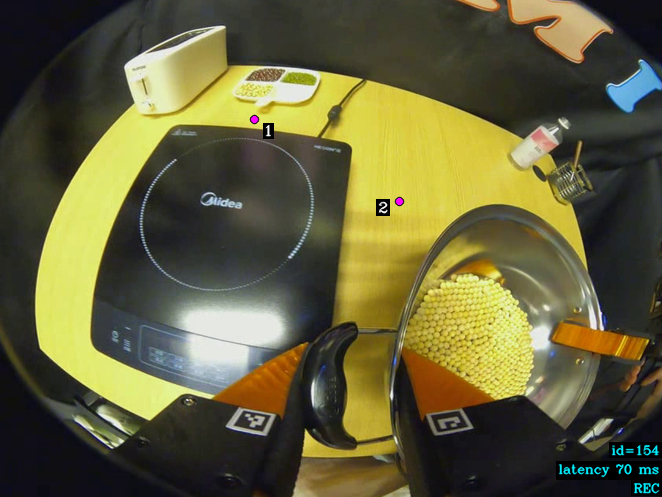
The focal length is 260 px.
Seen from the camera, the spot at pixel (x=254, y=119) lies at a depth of 0.340 meters.
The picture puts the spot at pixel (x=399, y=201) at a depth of 0.336 meters.
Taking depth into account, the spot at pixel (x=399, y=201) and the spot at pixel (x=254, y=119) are 0.270 meters apart.
